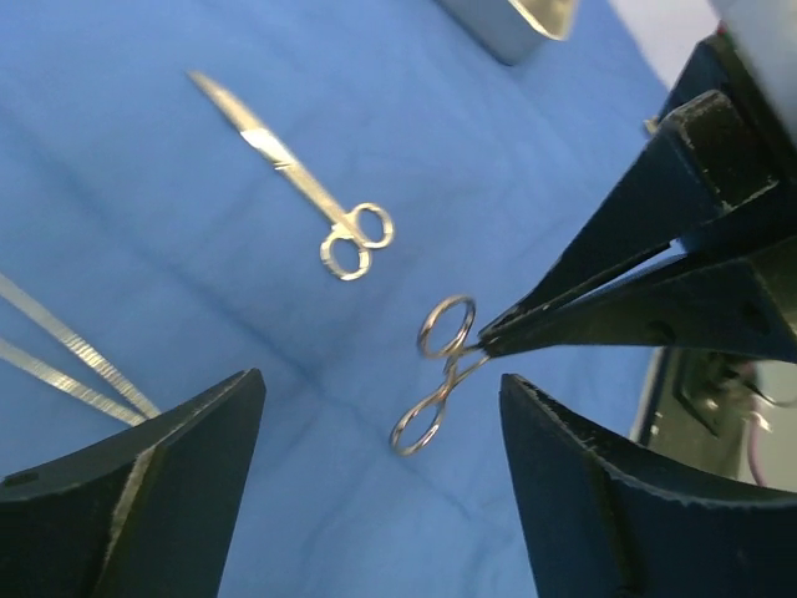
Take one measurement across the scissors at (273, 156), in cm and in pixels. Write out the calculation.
True size ≈ 13.1 cm
Edge pixels: (190, 72), (370, 253)
Apparent size = sqrt((370 - 190)^2 + (253 - 72)^2) = 255 px
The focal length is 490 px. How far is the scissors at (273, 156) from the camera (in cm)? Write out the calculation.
Depth = focal length * true size / apparent size = 490 * 13.1 / 255 = 25.2 cm
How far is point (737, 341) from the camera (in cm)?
10.2
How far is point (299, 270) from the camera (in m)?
0.253
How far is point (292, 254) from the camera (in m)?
0.252
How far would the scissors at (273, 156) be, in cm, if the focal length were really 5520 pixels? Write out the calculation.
Depth = focal length * true size / apparent size = 5520 * 13.1 / 255 = 283.6 cm
